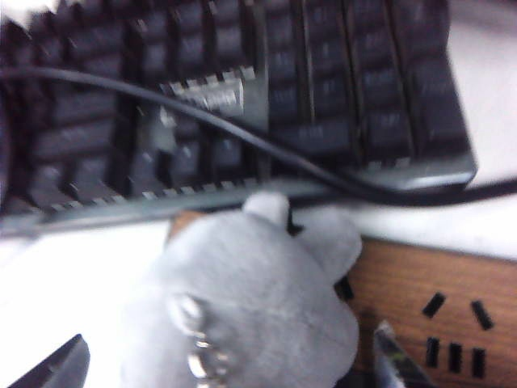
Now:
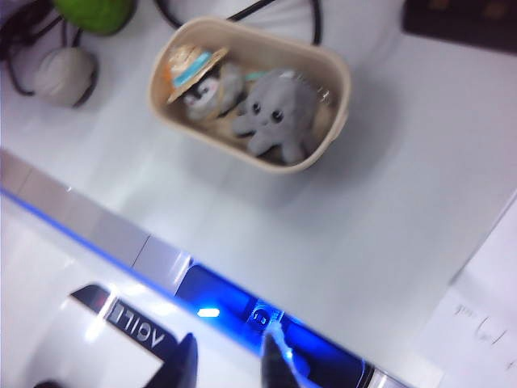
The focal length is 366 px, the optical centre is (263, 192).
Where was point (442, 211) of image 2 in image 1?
out of view
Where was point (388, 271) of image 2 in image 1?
out of view
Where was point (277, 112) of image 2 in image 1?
out of view
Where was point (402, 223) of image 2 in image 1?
out of view
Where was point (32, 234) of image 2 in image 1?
out of view
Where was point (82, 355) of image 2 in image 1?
out of view
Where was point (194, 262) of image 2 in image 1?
out of view
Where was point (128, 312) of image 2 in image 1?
out of view
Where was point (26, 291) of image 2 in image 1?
out of view
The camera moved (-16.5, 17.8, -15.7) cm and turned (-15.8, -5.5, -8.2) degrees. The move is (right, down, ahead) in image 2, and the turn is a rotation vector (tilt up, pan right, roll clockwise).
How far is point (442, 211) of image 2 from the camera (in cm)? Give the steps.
Match in image 1: out of view, so can't triangulate
Depth by eye: about 29.8 cm
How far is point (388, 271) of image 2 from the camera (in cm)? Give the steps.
Match in image 1: out of view, so can't triangulate
Depth by eye: about 30.1 cm
